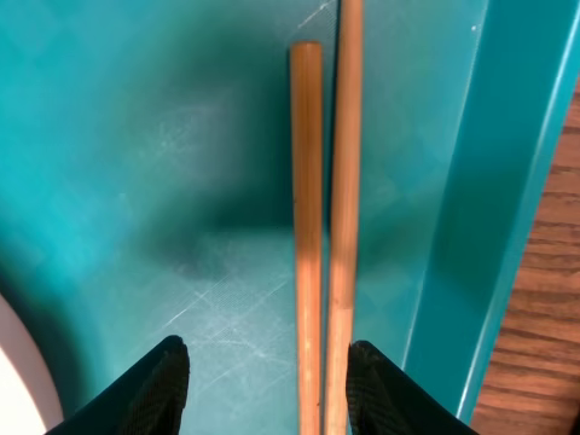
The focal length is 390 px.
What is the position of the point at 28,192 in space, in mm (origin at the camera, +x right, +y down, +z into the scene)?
(-73, -7, 105)

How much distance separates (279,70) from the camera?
0.099 m

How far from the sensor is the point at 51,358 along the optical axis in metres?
0.121

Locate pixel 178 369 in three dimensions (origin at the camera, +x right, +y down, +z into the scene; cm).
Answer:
(-2.5, 3.3, 8.5)

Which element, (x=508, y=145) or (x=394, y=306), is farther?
(x=394, y=306)

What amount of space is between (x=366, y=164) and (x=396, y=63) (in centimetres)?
2.6

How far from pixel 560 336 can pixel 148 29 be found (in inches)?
5.96

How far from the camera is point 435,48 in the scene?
0.099 m

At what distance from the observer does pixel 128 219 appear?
10.9 centimetres

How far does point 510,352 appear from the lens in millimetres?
130

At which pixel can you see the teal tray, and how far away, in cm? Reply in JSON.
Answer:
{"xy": [498, 181], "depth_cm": 9.9}

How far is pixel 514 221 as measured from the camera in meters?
0.097

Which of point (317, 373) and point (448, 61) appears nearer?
point (448, 61)

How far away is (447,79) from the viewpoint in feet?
0.333

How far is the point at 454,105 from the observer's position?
0.104m

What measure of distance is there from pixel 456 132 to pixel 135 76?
0.084 meters

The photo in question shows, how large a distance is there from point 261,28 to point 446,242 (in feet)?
0.247
